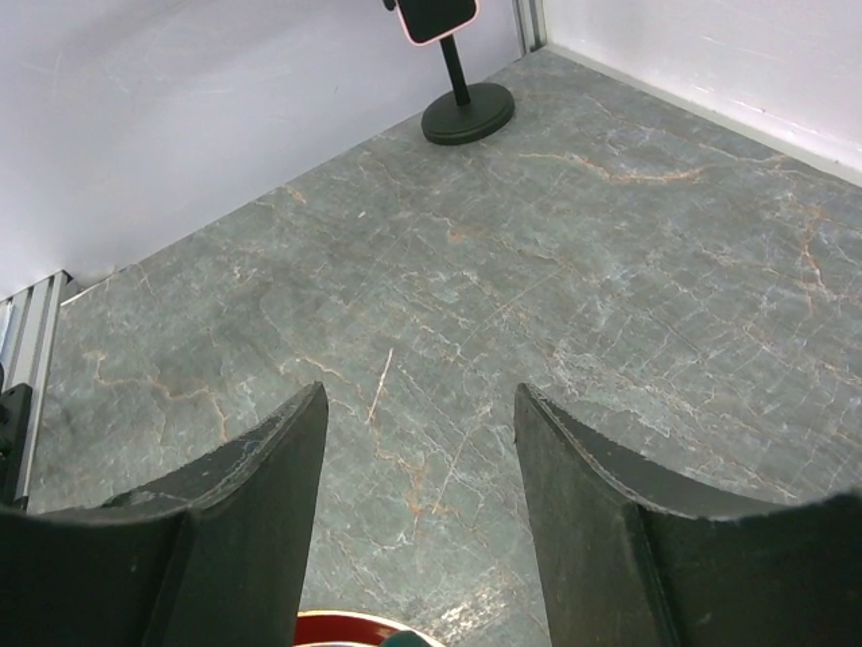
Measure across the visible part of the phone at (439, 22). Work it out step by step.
True span ≈ 6.7 cm
Endpoints: (402, 22), (470, 22)
Apparent span = 470 − 402 = 68 px
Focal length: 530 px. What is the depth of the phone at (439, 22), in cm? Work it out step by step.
Depth = focal length × true span ÷ apparent span = 530 × 6.7 ÷ 68 = 52.2 cm
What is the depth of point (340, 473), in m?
0.369
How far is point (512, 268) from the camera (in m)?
0.448
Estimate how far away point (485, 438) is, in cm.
35.4
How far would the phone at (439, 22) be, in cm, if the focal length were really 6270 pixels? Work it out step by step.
Depth = focal length × true span ÷ apparent span = 6270 × 6.7 ÷ 68 = 617.8 cm
